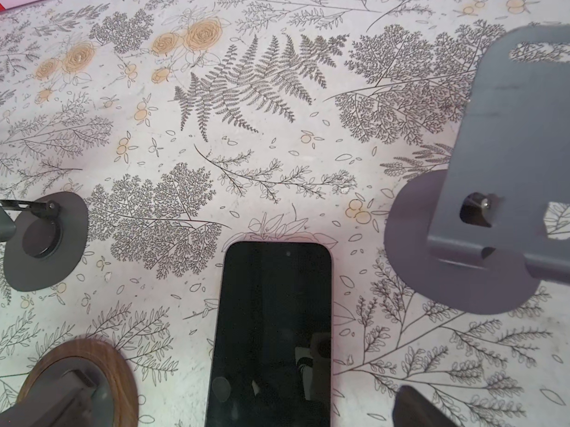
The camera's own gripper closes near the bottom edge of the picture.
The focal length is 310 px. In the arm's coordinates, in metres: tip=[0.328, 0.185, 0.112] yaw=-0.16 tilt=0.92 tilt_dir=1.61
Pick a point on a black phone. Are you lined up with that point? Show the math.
Black phone: pixel (267, 425)
Spot straight below the gripper: (280, 393)
Offset right in the image ≈ -0.008 m
Offset up in the image ≈ -0.015 m
Image right, in the arm's axes = (cos(yaw), sin(yaw)) = (cos(-0.16), sin(-0.16)) = (0.987, -0.159)
Image up, in the arm's axes = (-sin(yaw), cos(yaw)) = (0.159, 0.987)
Move = offset right × image right + offset up × image up = -0.008 × (0.987, -0.159) + (-0.015) × (0.159, 0.987) = (-0.010, -0.014) m
Target = tip + move = (0.328, 0.185) + (-0.010, -0.014) = (0.318, 0.171) m
Length of the move = √((-0.010)² + (-0.014)²) = 0.017 m
Lined up (within 0.02 m)? 0.017 < 0.02, so yes
